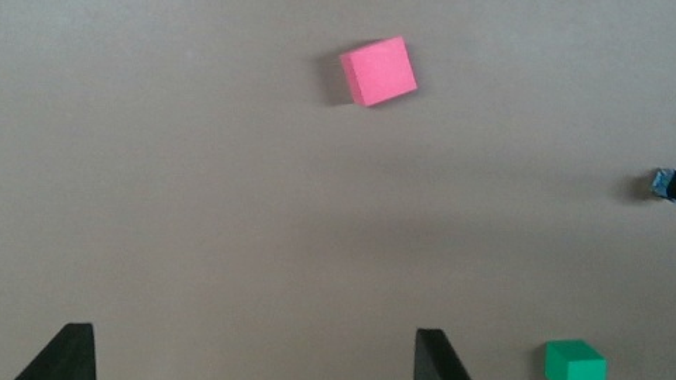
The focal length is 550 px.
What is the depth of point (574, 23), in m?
0.648
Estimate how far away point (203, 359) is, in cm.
67.5
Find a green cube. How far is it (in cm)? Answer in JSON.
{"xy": [574, 365], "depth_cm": 66.1}
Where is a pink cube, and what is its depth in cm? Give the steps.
Pixel: (377, 68)
Edges: (348, 81), (409, 62)
Span in pixels = √((409 − 348)² + (81 − 62)²) = 64 px
Actual span ≈ 6.7 cm
Depth = focal length × actual span ÷ span in pixels = 550 × 6.7 ÷ 64 = 57.6 cm
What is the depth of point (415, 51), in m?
0.638
